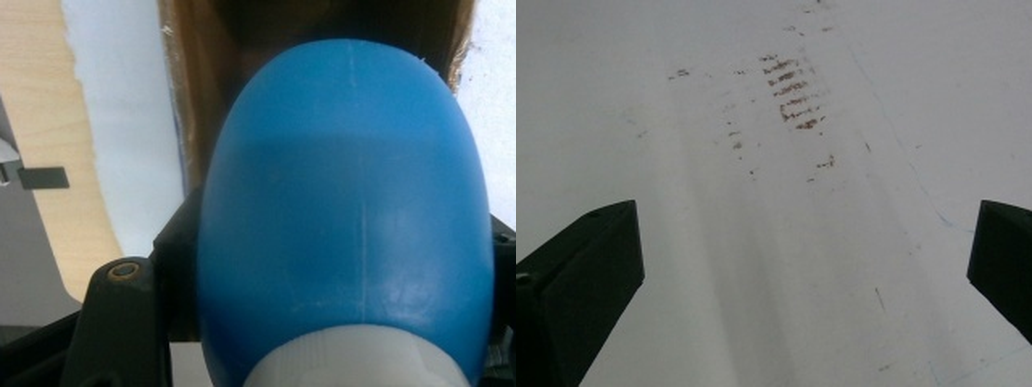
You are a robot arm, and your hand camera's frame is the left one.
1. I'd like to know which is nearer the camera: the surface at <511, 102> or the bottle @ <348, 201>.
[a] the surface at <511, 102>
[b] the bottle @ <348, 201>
b
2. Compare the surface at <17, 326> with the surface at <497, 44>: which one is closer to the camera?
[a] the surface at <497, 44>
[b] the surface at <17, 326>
a
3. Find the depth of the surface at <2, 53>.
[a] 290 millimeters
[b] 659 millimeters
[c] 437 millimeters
a
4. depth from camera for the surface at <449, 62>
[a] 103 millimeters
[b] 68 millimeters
a
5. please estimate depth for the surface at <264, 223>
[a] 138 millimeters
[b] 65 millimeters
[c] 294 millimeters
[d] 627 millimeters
b
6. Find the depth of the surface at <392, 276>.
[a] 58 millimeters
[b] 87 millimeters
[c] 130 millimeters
a
